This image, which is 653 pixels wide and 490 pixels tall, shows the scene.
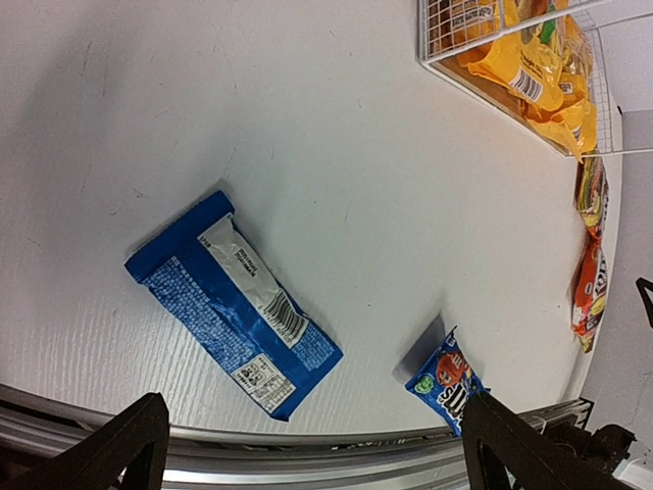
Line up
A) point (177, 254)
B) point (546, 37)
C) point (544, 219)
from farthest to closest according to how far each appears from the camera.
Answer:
point (544, 219)
point (546, 37)
point (177, 254)

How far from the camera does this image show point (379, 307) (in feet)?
0.81

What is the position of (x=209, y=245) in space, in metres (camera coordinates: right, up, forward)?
(-0.055, -0.003, 0.173)

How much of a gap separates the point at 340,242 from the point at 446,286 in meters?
0.12

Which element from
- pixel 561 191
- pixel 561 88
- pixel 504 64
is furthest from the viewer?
pixel 561 191

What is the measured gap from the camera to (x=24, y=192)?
13.4cm

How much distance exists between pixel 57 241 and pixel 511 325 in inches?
16.56

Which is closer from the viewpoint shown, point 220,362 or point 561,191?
point 220,362

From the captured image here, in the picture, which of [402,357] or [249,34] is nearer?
[249,34]

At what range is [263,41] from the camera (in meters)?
0.19

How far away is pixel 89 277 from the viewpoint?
0.15 m

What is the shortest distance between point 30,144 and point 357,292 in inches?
8.71

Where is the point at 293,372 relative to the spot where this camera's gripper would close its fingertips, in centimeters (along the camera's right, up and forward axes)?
(-1.4, -2.8, 10.8)

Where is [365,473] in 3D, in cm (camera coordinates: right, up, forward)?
(4.1, -19.5, 24.4)

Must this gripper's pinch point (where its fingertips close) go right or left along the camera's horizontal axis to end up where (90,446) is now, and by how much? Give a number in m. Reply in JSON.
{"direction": "left", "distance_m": 0.052}

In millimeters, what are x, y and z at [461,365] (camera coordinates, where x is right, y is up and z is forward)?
(125, -110, 270)

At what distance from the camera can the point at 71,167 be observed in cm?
14.6

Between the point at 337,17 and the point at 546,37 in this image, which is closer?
the point at 337,17

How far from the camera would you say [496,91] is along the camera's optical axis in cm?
28.4

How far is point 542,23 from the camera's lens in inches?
8.91

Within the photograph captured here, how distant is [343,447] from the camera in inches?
9.52

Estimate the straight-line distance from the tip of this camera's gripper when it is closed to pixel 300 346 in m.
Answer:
0.11

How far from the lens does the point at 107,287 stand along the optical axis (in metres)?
0.16

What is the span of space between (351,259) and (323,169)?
0.06m

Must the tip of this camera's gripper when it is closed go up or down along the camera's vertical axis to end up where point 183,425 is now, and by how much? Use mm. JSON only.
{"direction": "down", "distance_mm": 61}

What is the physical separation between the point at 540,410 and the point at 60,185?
0.66 m

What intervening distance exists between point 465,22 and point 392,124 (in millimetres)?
102
